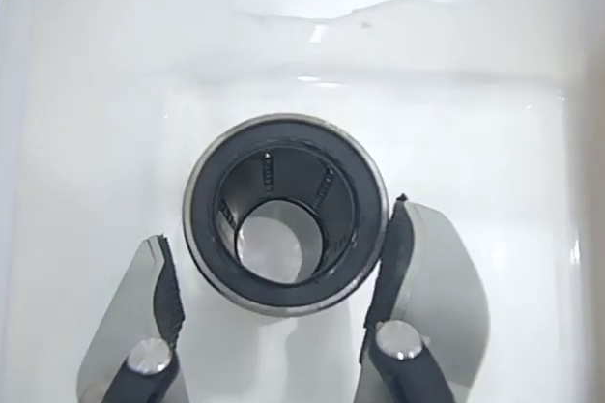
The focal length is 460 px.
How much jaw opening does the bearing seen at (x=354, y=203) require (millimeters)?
49mm
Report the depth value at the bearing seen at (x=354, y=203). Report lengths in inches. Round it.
4in
